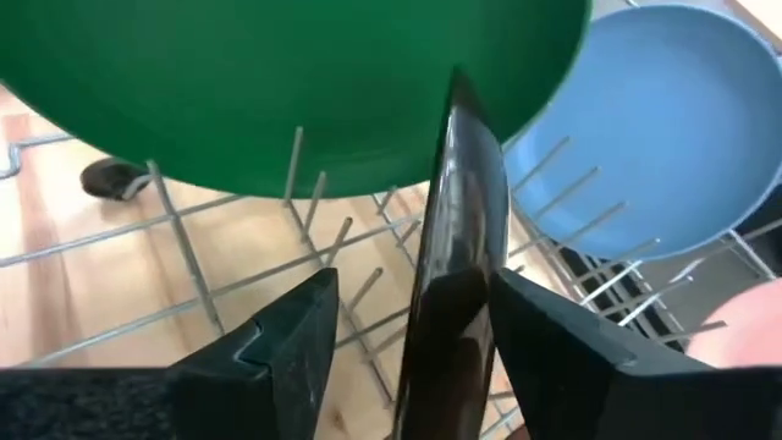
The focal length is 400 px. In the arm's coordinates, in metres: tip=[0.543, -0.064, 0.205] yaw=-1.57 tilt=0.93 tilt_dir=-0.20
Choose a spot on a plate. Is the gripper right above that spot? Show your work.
Plate: pixel (453, 264)
Where the gripper would land: (427, 284)
Offset right in the picture ~ 0.001 m
Offset up in the picture ~ -0.001 m
Picture right, in the arm's axes = (cos(yaw), sin(yaw)) = (cos(-1.57), sin(-1.57)) = (0.001, -1.000)
Picture up, in the arm's axes = (-sin(yaw), cos(yaw)) = (1.000, 0.001)
Move = offset right * picture right + offset up * picture up = 0.001 * (0.001, -1.000) + (-0.001) * (1.000, 0.001) = (-0.001, -0.001) m
Target = tip + move = (0.543, -0.064) + (-0.001, -0.001) = (0.542, -0.065) m
Distance to move = sqrt((-0.001)**2 + (-0.001)**2) = 0.001 m
Lined up (within 0.02 m)? 0.001 < 0.02, so yes
